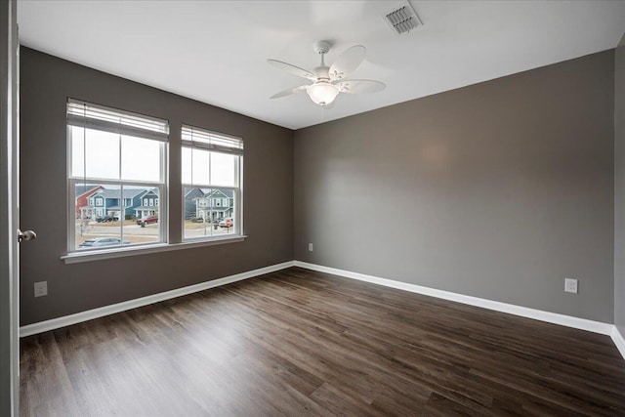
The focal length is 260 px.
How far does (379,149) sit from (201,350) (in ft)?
10.5

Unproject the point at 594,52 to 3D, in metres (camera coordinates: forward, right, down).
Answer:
(2.35, 2.52, -1.40)

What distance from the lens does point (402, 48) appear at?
2.29 metres

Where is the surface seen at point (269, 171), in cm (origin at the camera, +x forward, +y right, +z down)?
(442, -73, -63)

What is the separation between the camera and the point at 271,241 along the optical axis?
177 inches

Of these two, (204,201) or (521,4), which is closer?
(521,4)

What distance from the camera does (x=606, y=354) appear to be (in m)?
2.06

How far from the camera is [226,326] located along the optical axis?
2.49 m

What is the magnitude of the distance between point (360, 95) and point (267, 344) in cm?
293

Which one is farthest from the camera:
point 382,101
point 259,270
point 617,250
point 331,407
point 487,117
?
point 259,270

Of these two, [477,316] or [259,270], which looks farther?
[259,270]

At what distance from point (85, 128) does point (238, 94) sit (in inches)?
63.5

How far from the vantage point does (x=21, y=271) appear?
7.41 ft

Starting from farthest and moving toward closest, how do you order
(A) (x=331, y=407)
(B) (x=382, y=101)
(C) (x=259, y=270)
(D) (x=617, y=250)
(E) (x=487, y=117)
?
1. (C) (x=259, y=270)
2. (B) (x=382, y=101)
3. (E) (x=487, y=117)
4. (D) (x=617, y=250)
5. (A) (x=331, y=407)

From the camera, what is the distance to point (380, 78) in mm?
2834

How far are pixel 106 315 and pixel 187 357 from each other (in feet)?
4.40

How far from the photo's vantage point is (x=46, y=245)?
94.0 inches

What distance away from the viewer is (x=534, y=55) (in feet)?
7.89

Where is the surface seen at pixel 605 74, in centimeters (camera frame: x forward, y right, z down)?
(234, 261, -119)

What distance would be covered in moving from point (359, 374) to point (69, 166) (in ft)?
10.5

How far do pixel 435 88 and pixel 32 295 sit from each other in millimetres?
4553

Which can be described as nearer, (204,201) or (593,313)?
(593,313)

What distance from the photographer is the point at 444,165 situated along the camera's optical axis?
3223mm
